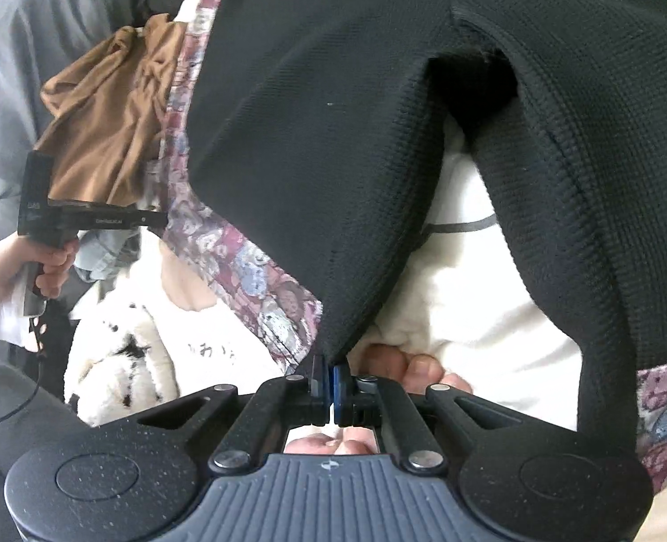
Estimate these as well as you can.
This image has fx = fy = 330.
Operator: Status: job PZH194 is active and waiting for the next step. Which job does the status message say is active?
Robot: The active job is PZH194.
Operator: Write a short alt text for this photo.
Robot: Gripper handling a garment on bedding
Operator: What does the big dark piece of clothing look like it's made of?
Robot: It looks like a textured knit fabric.
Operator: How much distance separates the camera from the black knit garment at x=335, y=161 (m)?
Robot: Roughly 0.156 meters
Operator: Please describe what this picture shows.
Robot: A gripper is held over a dark garment with patterned trim spread on a white printed cover, while a hand at the left holds another black device against the trim.
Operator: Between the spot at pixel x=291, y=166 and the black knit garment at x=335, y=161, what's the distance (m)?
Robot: Roughly 0.033 meters
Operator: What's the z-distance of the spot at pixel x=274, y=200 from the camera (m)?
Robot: Roughly 0.192 meters
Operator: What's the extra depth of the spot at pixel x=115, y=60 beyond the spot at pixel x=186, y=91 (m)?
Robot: Roughly 0.066 meters
